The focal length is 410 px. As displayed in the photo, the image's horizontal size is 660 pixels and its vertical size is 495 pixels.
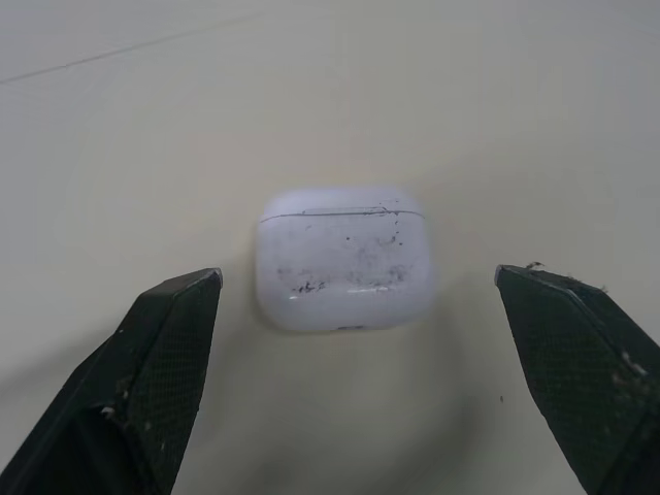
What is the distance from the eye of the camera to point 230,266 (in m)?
0.116

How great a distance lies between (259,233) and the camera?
0.108m

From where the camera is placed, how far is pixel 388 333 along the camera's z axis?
0.111 m

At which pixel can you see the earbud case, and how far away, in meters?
(343, 259), 0.104 meters

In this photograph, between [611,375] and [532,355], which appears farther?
[532,355]

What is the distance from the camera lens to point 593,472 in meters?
0.063

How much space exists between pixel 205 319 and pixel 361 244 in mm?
42

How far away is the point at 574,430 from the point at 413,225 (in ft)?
0.190

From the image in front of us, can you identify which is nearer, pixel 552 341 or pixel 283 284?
pixel 552 341

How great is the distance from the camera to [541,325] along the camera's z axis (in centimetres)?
7.9

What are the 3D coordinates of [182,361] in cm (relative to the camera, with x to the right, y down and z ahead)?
(-2.6, 2.0, 7.3)

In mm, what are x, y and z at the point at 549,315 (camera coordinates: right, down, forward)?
(42, 12, 77)

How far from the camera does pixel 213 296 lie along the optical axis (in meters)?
0.093

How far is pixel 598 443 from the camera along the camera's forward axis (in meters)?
0.062

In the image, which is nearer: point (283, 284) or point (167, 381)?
point (167, 381)

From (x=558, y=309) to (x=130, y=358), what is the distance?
73 millimetres

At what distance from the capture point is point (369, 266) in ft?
0.341
